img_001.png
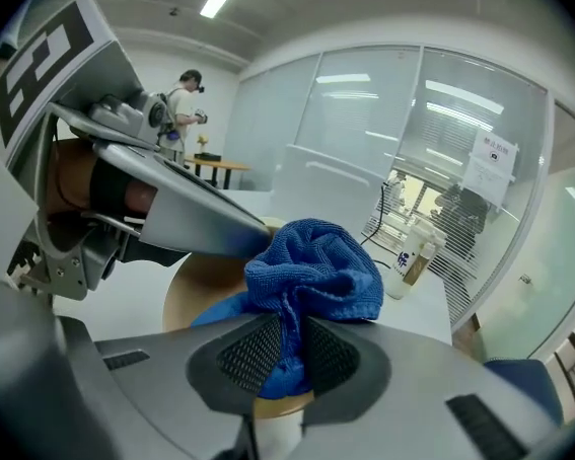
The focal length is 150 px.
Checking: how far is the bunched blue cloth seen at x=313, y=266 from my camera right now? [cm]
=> 9.6 cm
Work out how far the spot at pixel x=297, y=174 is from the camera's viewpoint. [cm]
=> 39.7 cm
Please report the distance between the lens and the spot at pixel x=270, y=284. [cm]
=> 8.9 cm
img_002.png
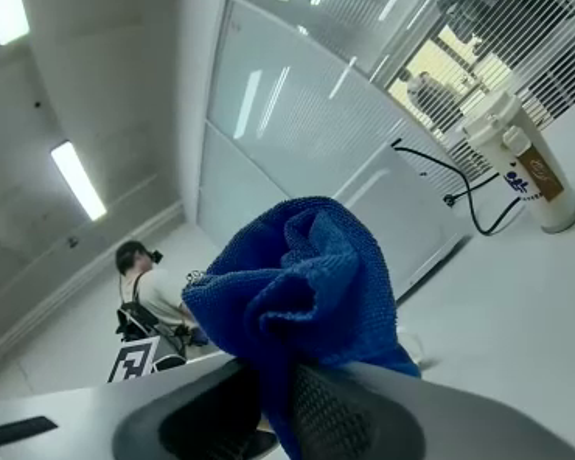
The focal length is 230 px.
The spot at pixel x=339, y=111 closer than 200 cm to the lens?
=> yes
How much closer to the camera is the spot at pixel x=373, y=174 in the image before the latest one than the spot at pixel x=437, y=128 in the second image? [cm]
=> 57.0 cm
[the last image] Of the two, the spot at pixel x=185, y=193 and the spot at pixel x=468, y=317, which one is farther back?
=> the spot at pixel x=185, y=193
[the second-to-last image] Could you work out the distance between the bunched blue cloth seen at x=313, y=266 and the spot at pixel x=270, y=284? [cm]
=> 3.0 cm
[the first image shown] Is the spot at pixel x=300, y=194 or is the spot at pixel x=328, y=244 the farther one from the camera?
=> the spot at pixel x=300, y=194
